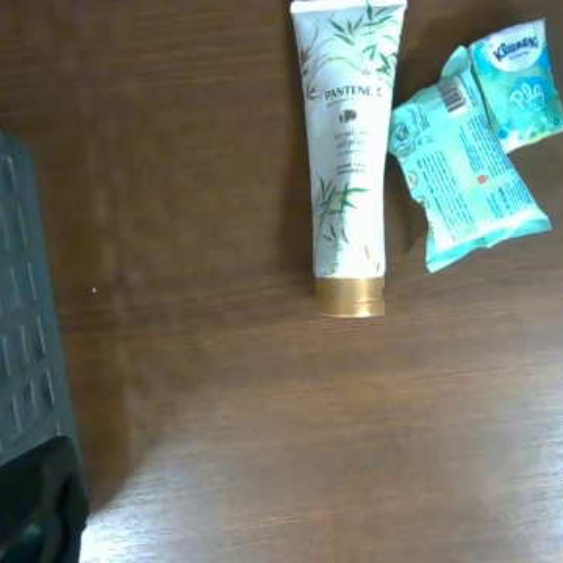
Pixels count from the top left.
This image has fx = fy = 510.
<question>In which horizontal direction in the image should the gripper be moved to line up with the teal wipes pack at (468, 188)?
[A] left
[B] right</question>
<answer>[B]</answer>
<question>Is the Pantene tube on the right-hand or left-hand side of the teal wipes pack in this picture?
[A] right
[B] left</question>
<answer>[B]</answer>
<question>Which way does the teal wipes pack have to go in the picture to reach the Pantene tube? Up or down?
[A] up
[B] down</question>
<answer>[A]</answer>
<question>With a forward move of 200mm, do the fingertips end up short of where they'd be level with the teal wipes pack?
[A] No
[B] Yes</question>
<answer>[B]</answer>
